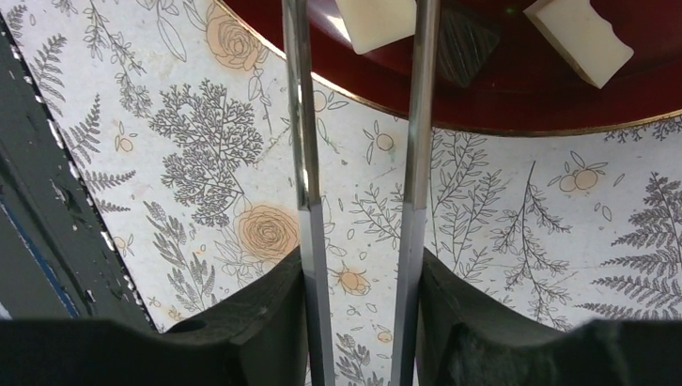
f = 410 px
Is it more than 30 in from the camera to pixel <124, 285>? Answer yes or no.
No.
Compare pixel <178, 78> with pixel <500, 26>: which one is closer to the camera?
Pixel <500, 26>.
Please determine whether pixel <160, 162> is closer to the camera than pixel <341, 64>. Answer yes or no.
No.
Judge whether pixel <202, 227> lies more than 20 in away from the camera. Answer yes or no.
No.
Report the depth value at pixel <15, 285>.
Roughly 11.8 in.
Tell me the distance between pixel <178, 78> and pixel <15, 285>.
Roughly 8.7 in.
